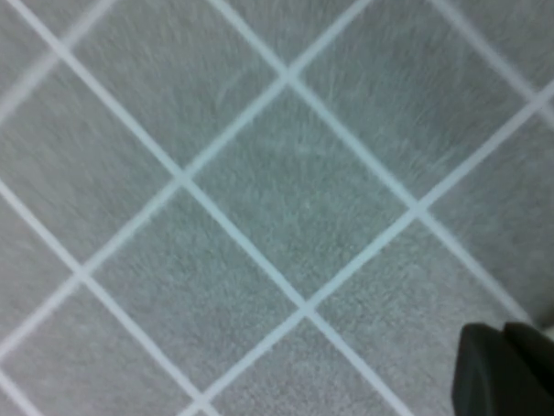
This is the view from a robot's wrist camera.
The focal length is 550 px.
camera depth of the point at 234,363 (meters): 0.15
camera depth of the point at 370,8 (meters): 0.15
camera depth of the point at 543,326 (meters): 0.14
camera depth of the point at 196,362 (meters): 0.15
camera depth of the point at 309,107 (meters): 0.15
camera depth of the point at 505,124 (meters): 0.14
